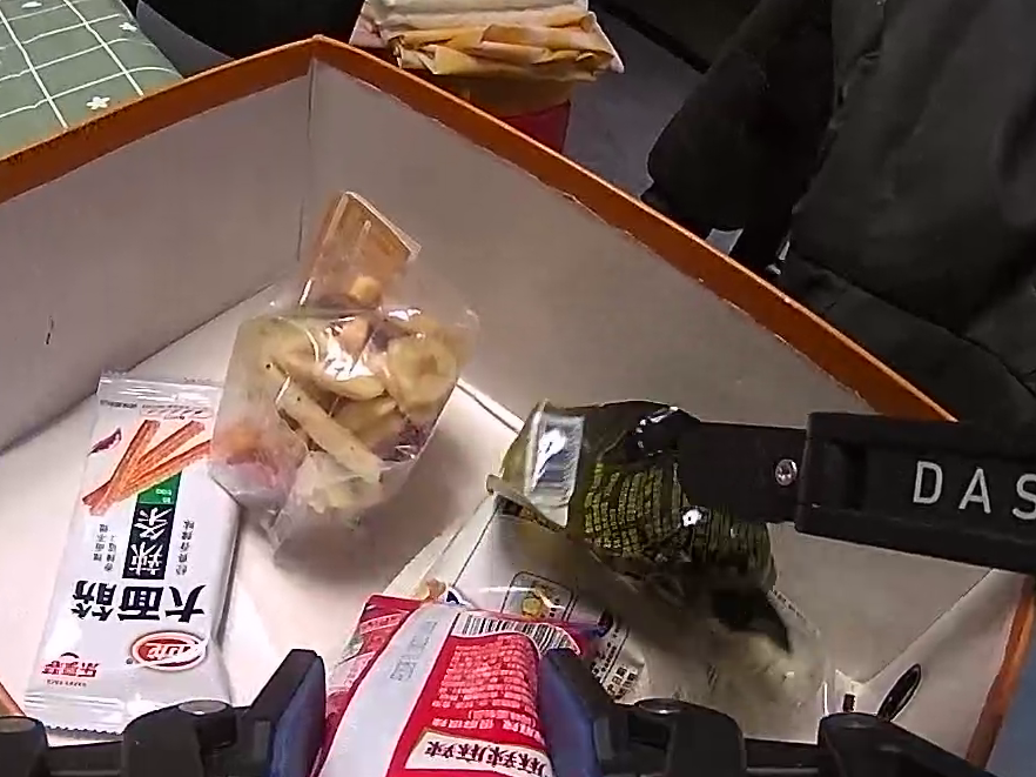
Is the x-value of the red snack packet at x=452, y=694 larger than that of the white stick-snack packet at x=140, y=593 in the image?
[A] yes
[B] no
A
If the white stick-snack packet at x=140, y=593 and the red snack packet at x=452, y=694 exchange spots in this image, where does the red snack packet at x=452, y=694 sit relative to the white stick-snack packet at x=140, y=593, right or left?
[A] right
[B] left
B
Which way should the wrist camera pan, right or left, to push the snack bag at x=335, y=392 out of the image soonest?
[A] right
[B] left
A
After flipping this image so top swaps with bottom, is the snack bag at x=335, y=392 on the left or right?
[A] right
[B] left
B
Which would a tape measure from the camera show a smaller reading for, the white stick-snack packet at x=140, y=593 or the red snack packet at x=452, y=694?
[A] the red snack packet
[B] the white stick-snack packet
A
